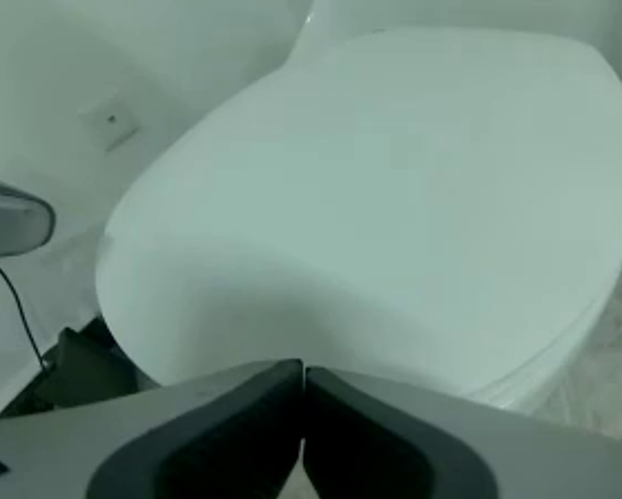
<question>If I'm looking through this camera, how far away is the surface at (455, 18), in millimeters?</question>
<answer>293</answer>
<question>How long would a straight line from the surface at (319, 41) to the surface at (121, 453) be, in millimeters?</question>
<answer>431</answer>
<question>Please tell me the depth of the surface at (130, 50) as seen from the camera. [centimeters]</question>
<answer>51.6</answer>
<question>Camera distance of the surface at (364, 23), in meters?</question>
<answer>0.353</answer>
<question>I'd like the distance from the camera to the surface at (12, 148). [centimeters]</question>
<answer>43.6</answer>
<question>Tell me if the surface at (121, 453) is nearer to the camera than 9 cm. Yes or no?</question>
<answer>Yes.</answer>
